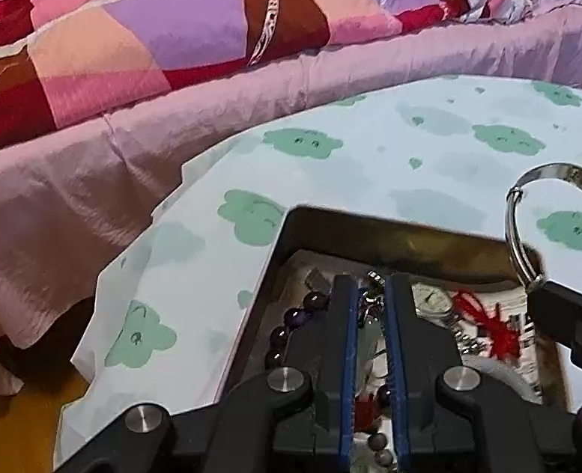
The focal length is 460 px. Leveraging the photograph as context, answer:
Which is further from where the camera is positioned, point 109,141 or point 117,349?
point 109,141

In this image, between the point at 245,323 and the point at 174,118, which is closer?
the point at 245,323

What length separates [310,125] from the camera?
0.389 m

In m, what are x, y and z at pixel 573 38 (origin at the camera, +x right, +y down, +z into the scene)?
(0.850, -0.589, 1.114)

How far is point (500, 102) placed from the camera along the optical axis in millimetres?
419

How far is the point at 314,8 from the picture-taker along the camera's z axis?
83.5 centimetres

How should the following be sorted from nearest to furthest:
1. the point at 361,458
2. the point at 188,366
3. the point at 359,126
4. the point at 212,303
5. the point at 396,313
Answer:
the point at 396,313, the point at 361,458, the point at 188,366, the point at 212,303, the point at 359,126

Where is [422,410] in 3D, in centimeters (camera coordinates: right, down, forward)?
(2.3, 3.3, 7.8)

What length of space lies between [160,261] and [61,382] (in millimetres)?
776

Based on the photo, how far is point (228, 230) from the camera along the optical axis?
0.298 meters

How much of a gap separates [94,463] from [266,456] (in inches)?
1.12

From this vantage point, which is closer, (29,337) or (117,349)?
(117,349)

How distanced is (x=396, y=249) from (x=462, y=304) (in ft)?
0.165

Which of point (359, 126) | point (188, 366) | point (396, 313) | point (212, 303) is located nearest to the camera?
point (396, 313)

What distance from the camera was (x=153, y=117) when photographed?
701 millimetres

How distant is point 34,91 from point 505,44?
1063 millimetres

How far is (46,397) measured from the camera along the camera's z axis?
83.5 centimetres

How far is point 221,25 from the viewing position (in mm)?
744

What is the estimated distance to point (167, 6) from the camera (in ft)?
2.372

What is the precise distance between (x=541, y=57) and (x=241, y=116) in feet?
2.912

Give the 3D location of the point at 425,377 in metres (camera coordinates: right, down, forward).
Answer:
(0.025, 0.029, 0.086)

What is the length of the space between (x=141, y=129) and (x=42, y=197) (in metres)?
0.195

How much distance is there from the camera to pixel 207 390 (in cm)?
22.0
